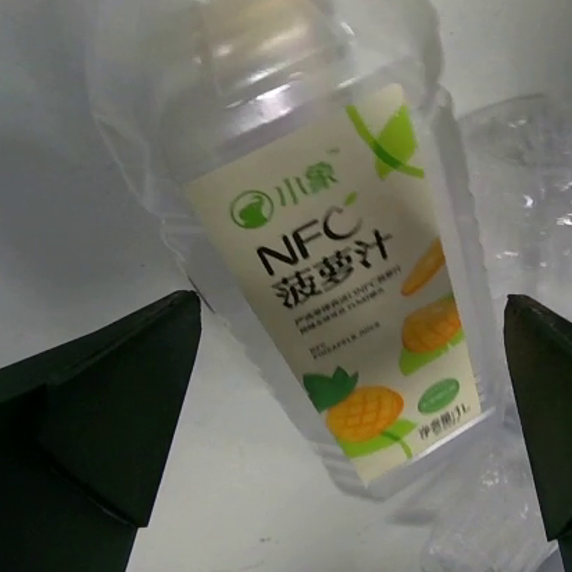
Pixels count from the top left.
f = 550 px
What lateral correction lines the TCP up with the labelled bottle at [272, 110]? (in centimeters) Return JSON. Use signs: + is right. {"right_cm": -1.7}
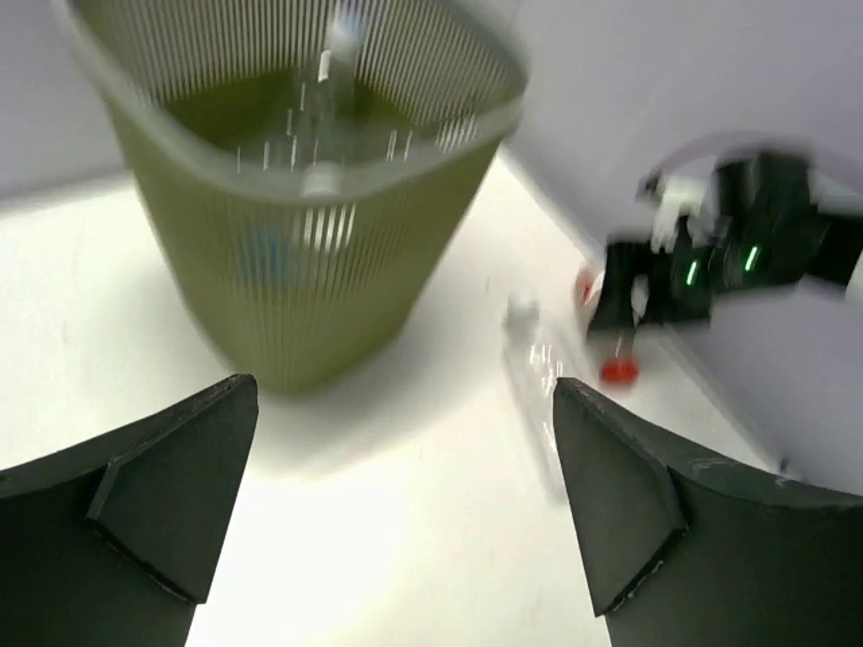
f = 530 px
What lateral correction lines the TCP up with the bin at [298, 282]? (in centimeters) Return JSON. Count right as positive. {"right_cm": -6.9}
